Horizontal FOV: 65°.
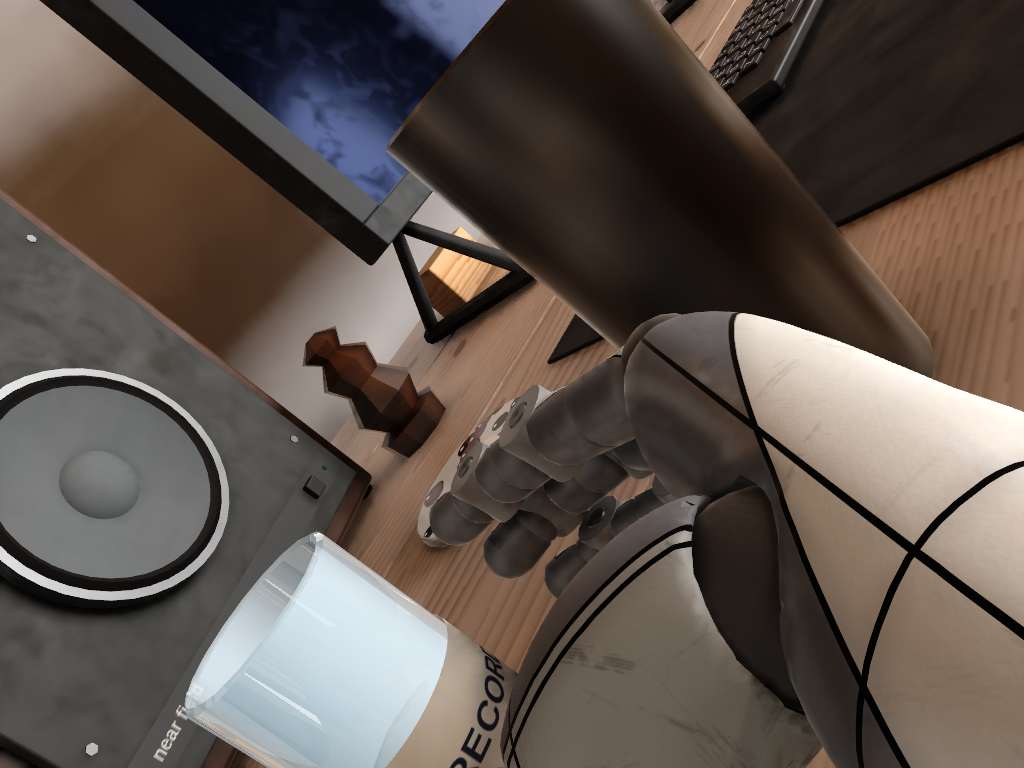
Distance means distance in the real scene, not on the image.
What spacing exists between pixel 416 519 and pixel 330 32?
49.7 centimetres

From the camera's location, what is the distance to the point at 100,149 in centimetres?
101.2

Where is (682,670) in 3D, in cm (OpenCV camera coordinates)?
(1.7, 2.9, 8.1)

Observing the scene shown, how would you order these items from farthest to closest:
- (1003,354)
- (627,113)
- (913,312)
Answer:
1. (913,312)
2. (1003,354)
3. (627,113)

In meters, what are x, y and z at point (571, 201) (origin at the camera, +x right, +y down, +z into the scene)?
(0.015, -0.046, 0.205)

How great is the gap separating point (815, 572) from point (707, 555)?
0.050 feet

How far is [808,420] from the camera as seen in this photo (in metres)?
0.086

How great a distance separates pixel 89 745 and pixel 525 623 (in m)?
0.259

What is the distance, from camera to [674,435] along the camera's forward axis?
0.108 metres

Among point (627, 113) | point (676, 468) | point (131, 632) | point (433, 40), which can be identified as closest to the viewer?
point (676, 468)

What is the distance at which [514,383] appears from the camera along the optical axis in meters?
0.564

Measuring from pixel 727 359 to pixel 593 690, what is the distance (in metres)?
0.046

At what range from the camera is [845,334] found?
0.225 meters

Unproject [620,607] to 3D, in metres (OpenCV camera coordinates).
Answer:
(0.012, 0.024, 0.086)

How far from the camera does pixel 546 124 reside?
0.642 ft

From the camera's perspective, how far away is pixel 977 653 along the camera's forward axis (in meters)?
0.057

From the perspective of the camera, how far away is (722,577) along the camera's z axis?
83mm

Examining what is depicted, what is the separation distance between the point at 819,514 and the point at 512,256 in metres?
0.171

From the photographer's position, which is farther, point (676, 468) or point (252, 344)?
point (252, 344)

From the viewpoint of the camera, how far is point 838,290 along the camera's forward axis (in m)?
0.224

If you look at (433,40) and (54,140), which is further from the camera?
(54,140)

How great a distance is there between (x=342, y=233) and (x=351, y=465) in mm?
220

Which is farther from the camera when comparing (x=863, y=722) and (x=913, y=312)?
(x=913, y=312)
